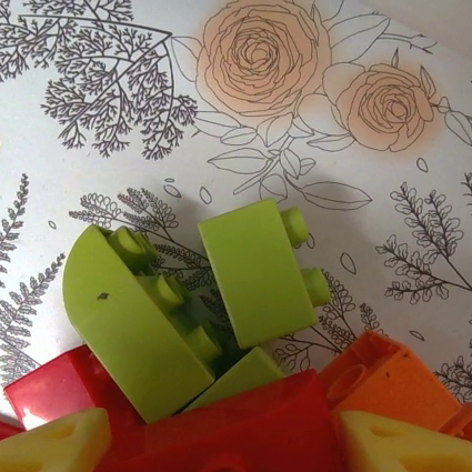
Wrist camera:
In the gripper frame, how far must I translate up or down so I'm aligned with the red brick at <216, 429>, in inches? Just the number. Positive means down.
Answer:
-0.4
